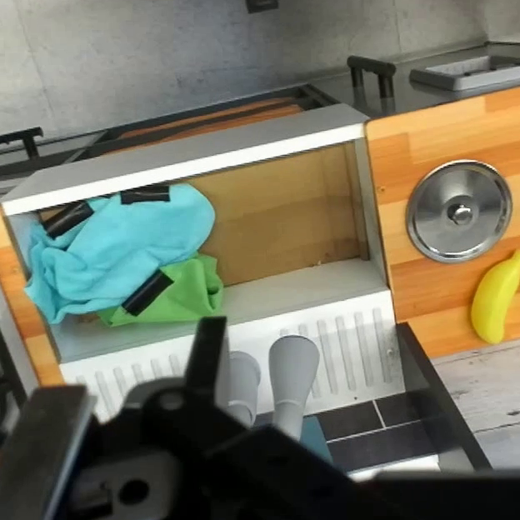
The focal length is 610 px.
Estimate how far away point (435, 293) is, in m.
0.596
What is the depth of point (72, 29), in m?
1.041
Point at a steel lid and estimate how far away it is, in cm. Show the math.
Position in the image: (462, 197)
Edge pixels: (416, 247), (501, 176)
Span in pixels = √((501 − 416)² + (247 − 176)²) = 111 px
True span ≈ 10.0 cm
Distance = focal length × true span ÷ span in pixels = 610 × 10.0 ÷ 111 = 55.0 cm
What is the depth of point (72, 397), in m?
0.112
